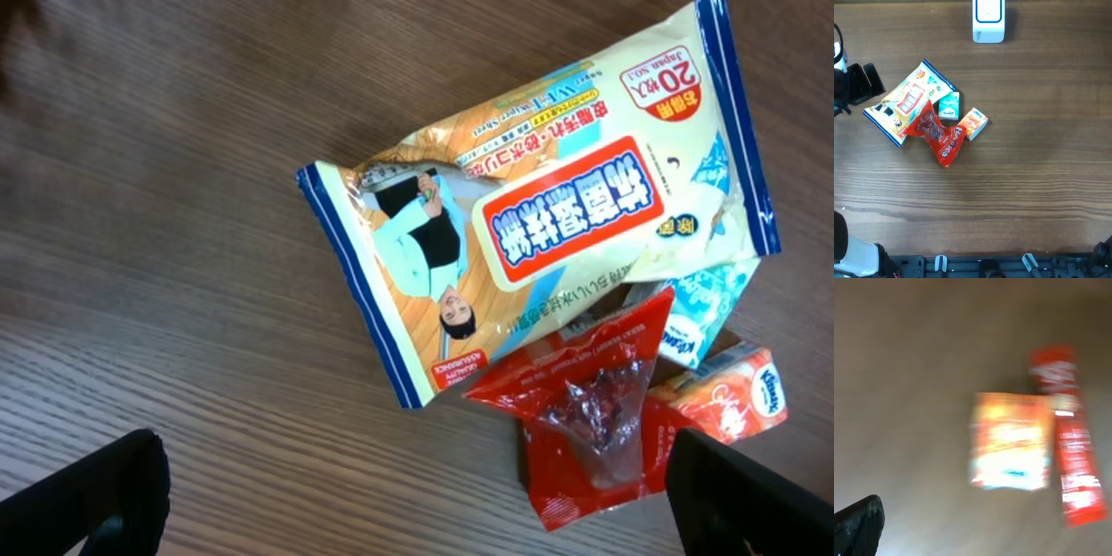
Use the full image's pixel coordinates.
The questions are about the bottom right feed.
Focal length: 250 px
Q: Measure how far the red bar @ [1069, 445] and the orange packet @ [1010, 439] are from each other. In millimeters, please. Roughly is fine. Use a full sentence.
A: The straight-line distance between the red bar @ [1069, 445] and the orange packet @ [1010, 439] is 57 mm.
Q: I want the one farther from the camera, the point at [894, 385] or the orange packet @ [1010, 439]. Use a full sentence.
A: In this photo, of the point at [894, 385] and the orange packet @ [1010, 439], the more distant one is the point at [894, 385].
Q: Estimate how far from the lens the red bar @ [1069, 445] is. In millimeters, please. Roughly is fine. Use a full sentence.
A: Seen from the camera, the red bar @ [1069, 445] lies at a depth of 206 mm.
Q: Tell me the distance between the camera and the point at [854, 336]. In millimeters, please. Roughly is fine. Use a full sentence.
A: In this image, the depth of the point at [854, 336] is roughly 237 mm.
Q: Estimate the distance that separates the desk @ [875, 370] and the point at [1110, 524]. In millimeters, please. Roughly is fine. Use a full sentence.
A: The distance from the desk @ [875, 370] to the point at [1110, 524] is 248 mm.
